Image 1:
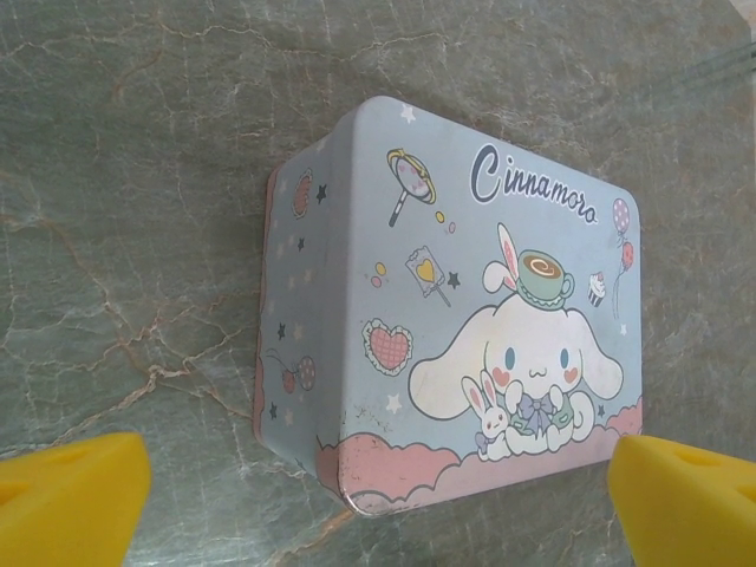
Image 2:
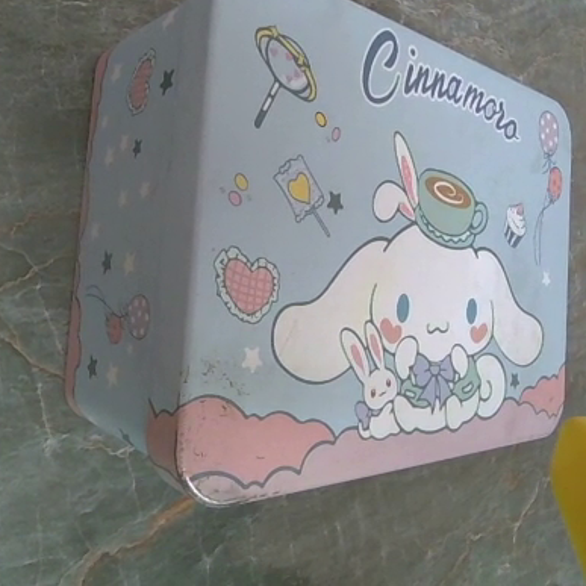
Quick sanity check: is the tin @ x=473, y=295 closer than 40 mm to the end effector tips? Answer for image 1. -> No.
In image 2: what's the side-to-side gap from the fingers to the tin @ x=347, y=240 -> 24 mm to the right.
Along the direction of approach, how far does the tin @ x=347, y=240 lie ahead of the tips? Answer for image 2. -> 72 mm.
